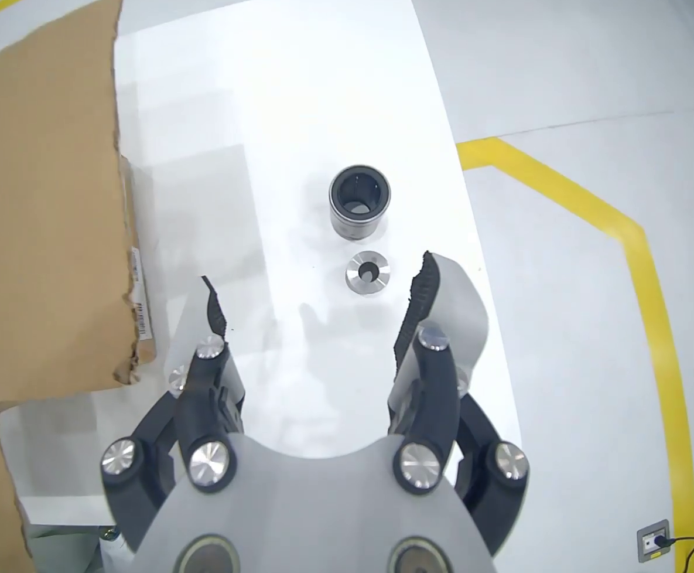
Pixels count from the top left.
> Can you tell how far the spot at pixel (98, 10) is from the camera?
Roughly 13.1 cm from the viewpoint.
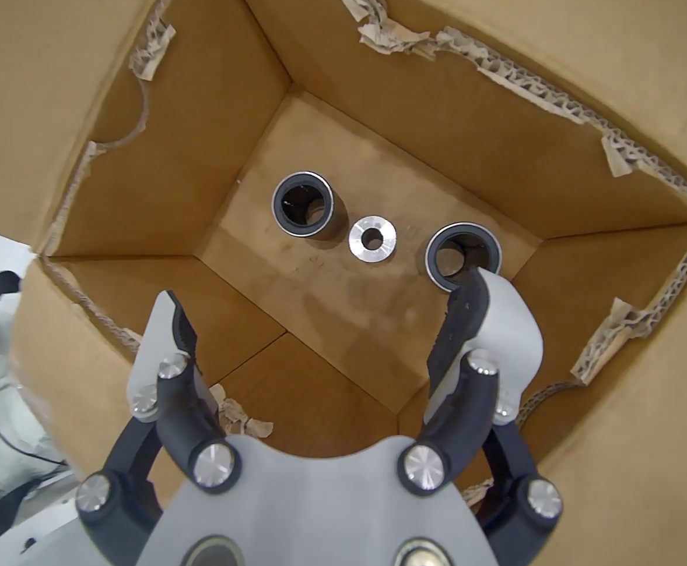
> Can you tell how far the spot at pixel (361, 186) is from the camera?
Roughly 27.1 cm from the viewpoint.
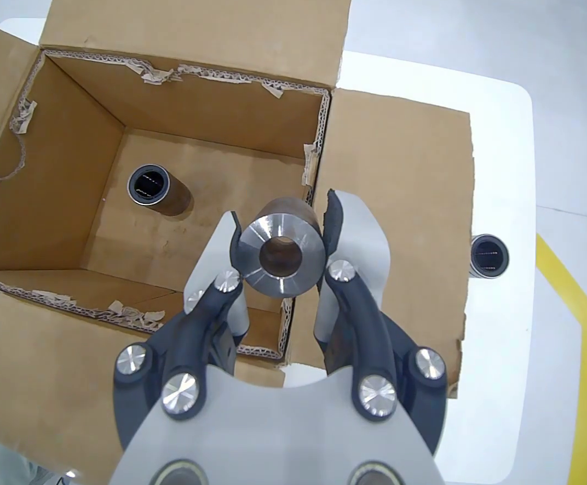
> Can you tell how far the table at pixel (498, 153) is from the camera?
Roughly 38.3 cm from the viewpoint.
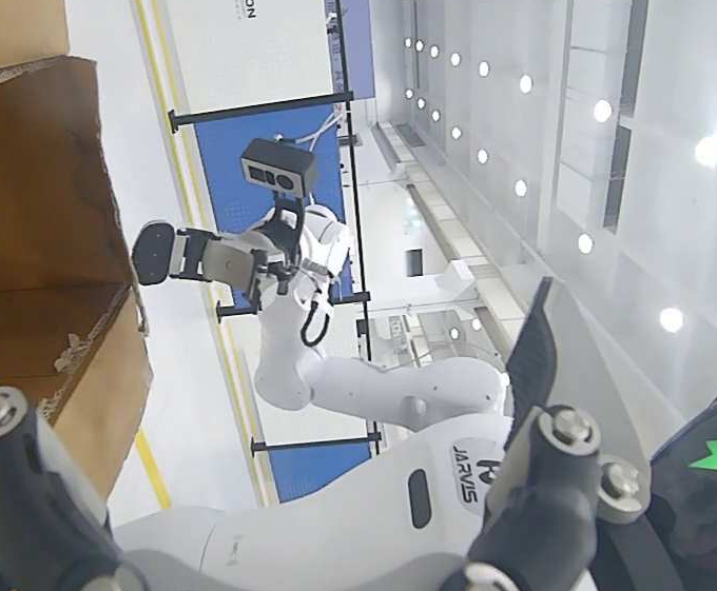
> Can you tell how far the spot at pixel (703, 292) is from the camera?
Roughly 527.4 cm from the viewpoint.
